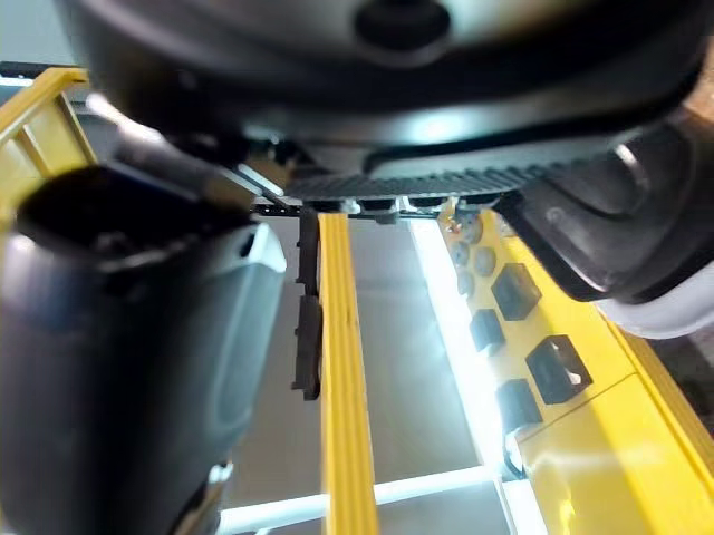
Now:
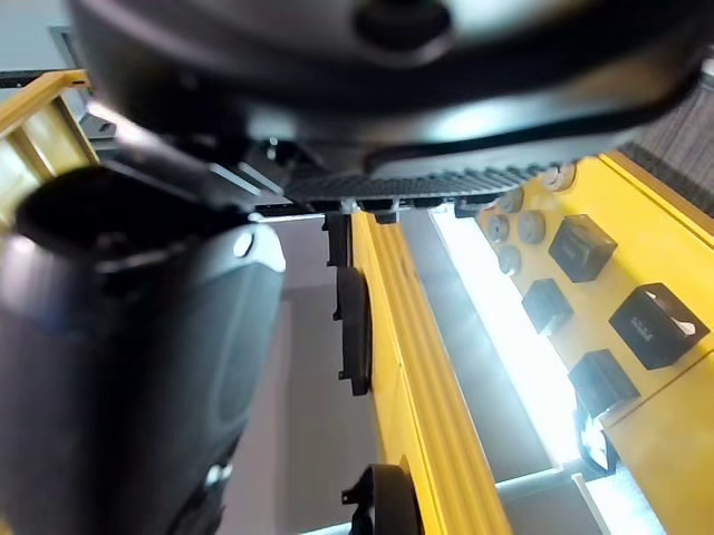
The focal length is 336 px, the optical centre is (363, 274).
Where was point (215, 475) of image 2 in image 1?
on the gripper
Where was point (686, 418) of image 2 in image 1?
[570, 446]
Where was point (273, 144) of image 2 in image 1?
on the gripper
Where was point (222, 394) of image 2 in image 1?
on the gripper
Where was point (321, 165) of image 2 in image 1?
on the gripper
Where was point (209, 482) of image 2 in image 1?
on the gripper
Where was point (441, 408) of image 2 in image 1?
[349, 438]
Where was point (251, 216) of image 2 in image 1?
on the gripper
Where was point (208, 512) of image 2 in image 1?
on the gripper
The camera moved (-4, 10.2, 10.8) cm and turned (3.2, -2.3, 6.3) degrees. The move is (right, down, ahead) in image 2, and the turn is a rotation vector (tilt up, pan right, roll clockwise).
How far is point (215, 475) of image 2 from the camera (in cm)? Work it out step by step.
Same point in image 1: it moves with the camera, so can't triangulate
Depth by eye: about 7.0 cm
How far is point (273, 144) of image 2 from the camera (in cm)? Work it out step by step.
Same point in image 1: it moves with the camera, so can't triangulate
Depth by eye: about 5.8 cm
